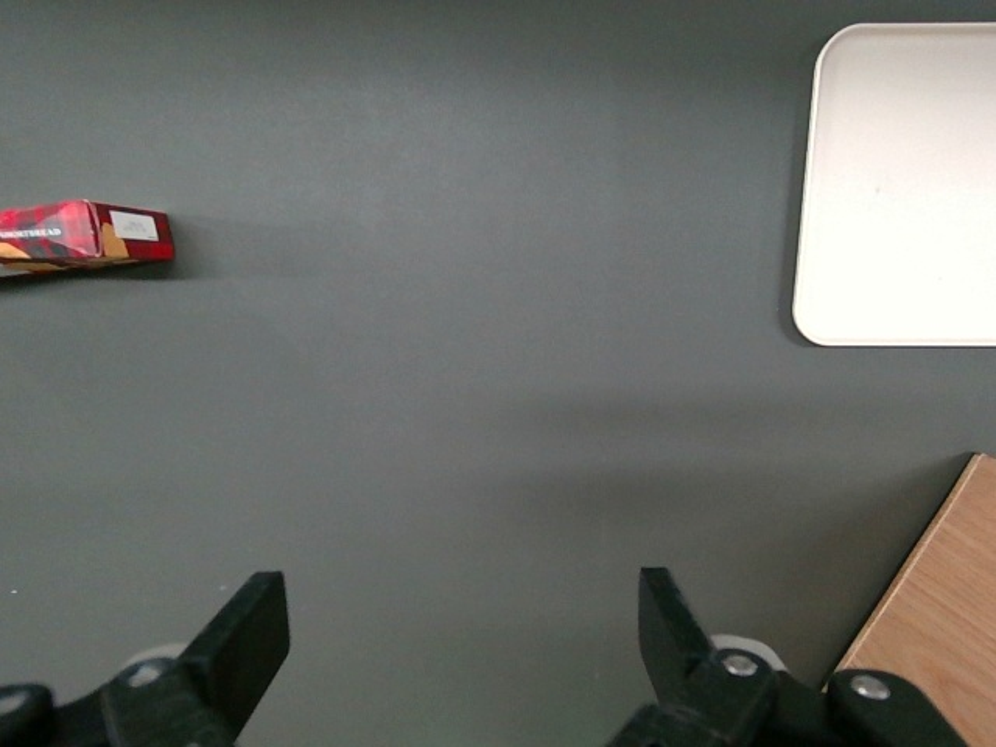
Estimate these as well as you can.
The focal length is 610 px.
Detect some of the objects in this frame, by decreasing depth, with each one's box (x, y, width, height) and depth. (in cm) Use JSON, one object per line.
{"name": "white tray", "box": [794, 23, 202, 322], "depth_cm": 52.8}
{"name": "brown wooden box", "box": [839, 454, 157, 293], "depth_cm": 51.1}
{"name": "red snack box", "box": [0, 201, 174, 76], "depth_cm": 44.3}

